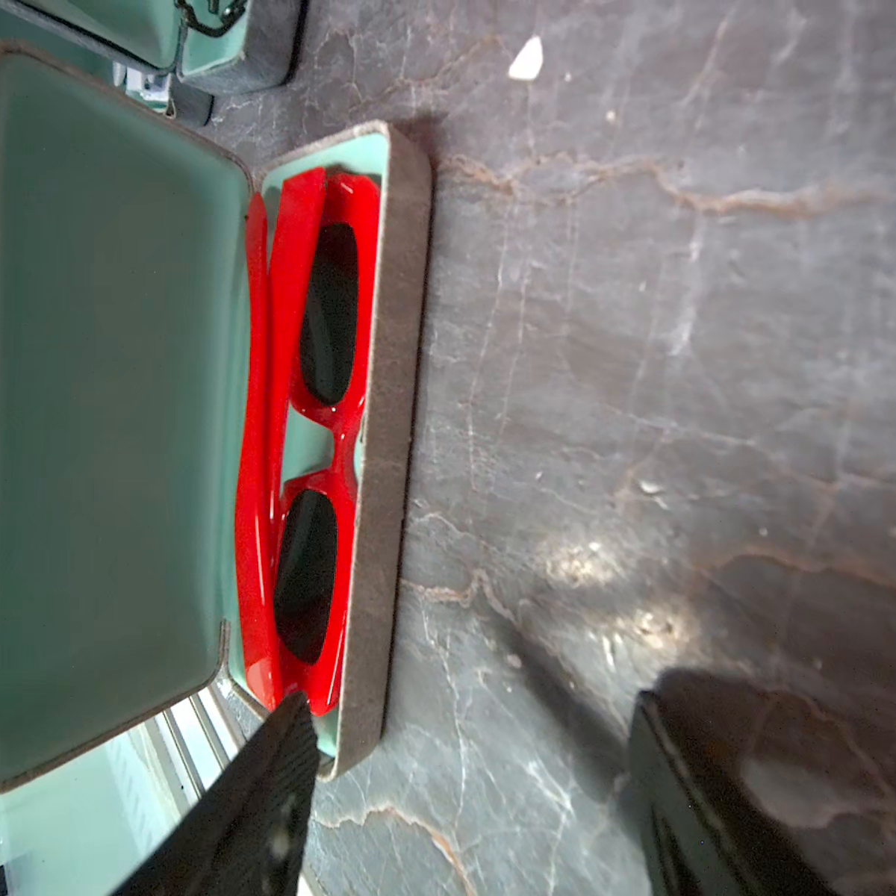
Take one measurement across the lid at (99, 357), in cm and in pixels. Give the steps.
Actual span ≈ 16.1 cm
Opposite edges: (90, 745), (106, 88)
Apparent span = √((106 − 90)² + (745 − 88)²) = 657 px
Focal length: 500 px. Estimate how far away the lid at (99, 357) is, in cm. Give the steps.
Depth = focal length × actual span / apparent span = 500 × 16.1 / 657 = 12.3 cm
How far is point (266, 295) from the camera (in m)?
0.143
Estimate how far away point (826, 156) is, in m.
0.079
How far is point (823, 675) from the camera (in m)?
0.079
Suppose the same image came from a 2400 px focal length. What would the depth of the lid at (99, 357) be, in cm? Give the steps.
Depth = focal length × actual span / apparent span = 2400 × 16.1 / 657 = 58.8 cm
